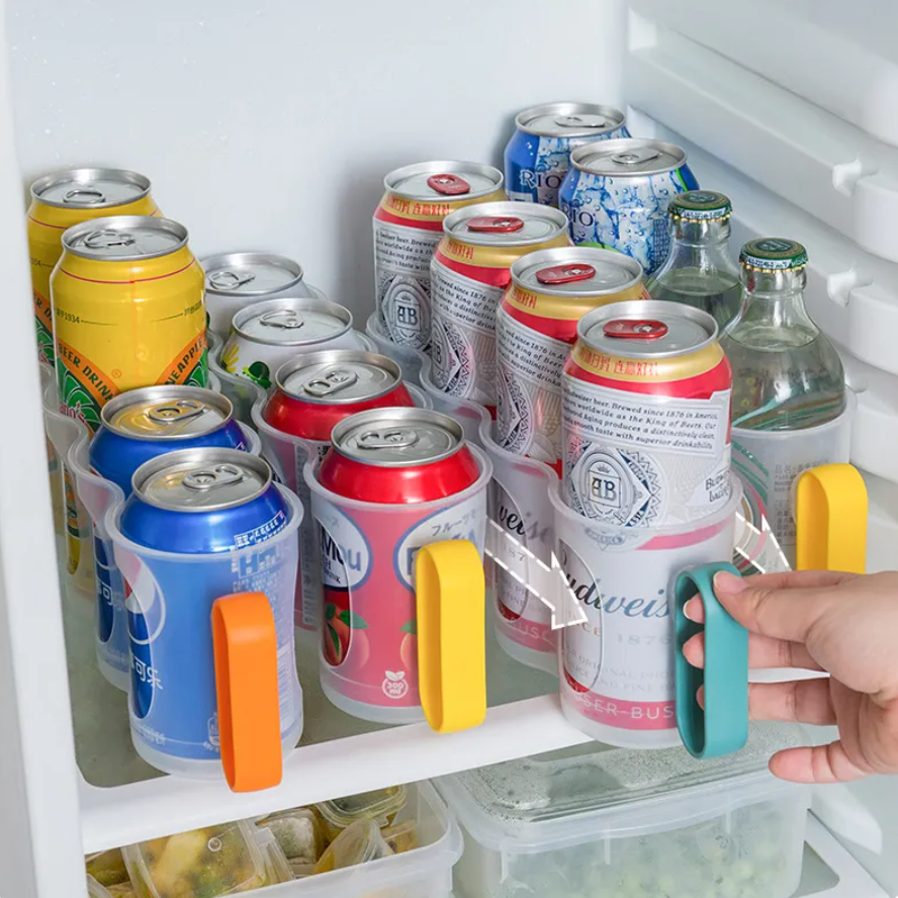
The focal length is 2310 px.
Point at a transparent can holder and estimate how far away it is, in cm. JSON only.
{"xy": [188, 635], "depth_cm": 93.7}
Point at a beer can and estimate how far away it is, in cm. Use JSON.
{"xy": [647, 416], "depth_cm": 92.1}
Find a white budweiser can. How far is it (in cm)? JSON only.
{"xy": [548, 338], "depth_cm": 98.0}
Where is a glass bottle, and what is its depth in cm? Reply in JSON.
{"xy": [779, 345], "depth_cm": 104.7}
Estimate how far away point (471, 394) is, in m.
1.063
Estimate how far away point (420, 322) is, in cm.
112.2
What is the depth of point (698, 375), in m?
0.927
